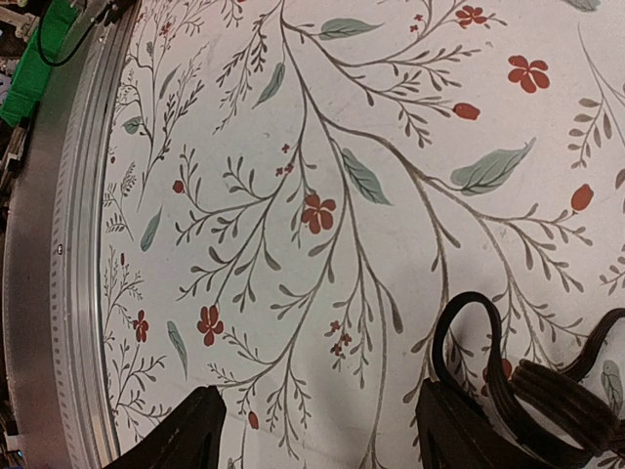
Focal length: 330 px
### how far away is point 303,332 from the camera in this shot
roughly 12.2 centimetres

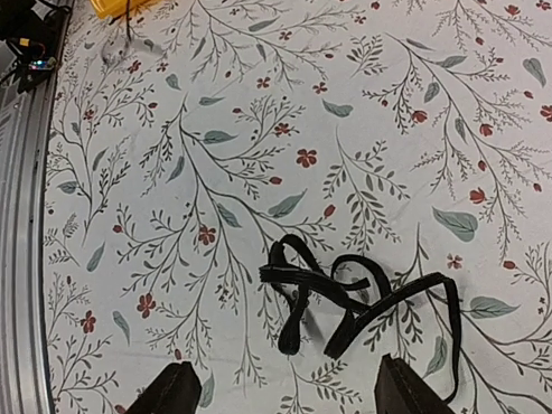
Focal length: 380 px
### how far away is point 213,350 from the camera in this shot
roughly 25.0 centimetres

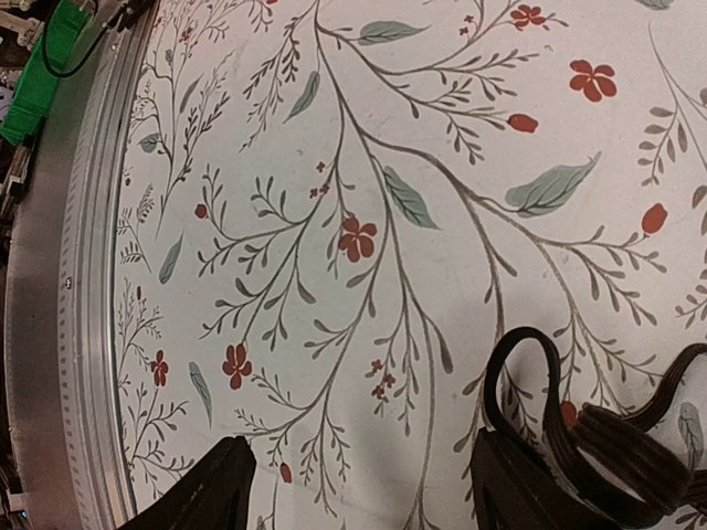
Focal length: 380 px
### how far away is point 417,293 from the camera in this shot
roughly 11.4 centimetres

